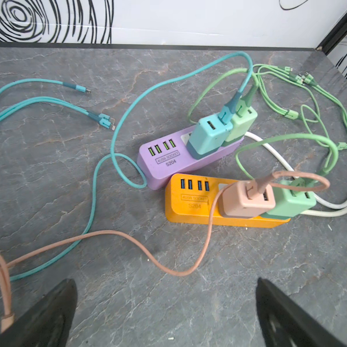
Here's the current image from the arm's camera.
Input: Which way should you move, and how far in each direction, so you point directly at the teal plug at (209, 135)? Reply in plain English.
Output: 0.049 m to the right and 0.030 m up to line up with the teal plug at (209, 135).
Input: sideways offset the pink plug at (246, 199) vs gripper
Tell me briefly.
Output: Should be 0.080 m to the right.
Input: the depth at the green plug at (290, 204)? Tell me briefly.
Output: It's 0.202 m away.
